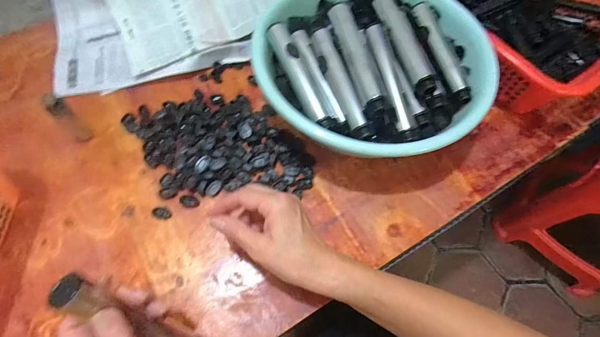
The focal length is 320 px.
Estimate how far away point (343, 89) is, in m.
0.366
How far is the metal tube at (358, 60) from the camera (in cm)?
37.7
